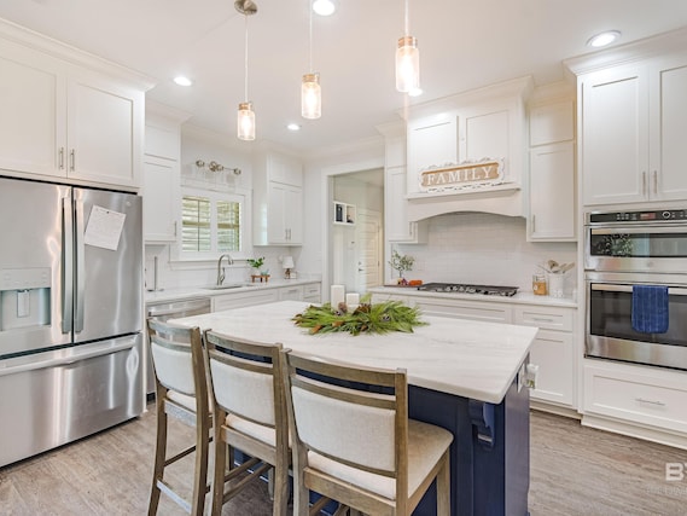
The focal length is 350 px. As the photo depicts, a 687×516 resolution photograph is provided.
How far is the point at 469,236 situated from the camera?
3.82m

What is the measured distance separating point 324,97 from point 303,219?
2.24m

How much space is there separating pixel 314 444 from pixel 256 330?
2.74 ft

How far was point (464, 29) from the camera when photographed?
2252 millimetres

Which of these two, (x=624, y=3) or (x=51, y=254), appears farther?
(x=51, y=254)

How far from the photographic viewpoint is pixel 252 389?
4.17ft

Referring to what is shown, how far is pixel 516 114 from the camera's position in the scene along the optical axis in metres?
3.01

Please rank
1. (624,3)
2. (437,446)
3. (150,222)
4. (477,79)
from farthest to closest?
(150,222) > (477,79) > (624,3) > (437,446)

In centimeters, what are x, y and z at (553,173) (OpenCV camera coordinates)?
(188, -76, 304)

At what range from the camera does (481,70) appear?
9.15 feet

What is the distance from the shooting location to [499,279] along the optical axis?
3.61m

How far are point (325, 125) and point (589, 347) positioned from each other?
3.38m

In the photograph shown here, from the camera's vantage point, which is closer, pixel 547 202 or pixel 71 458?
pixel 71 458

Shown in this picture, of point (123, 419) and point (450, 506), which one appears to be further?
point (123, 419)

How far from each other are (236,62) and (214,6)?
62 centimetres

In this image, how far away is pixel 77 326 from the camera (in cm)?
256

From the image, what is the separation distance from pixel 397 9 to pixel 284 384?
7.04 ft

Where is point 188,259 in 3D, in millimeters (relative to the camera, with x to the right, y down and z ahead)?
(-1784, 15, 4154)

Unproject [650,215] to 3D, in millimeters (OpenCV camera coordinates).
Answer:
(2147, -295, 2348)

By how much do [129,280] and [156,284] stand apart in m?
1.02

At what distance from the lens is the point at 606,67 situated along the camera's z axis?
2.51 metres

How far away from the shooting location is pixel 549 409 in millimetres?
2863

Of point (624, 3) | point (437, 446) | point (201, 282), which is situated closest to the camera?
point (437, 446)
